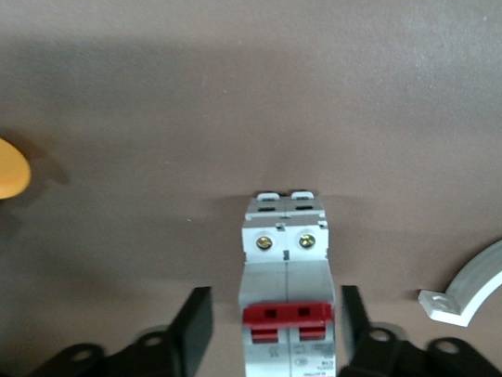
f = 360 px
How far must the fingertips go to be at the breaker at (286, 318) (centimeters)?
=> approx. 3.7 cm
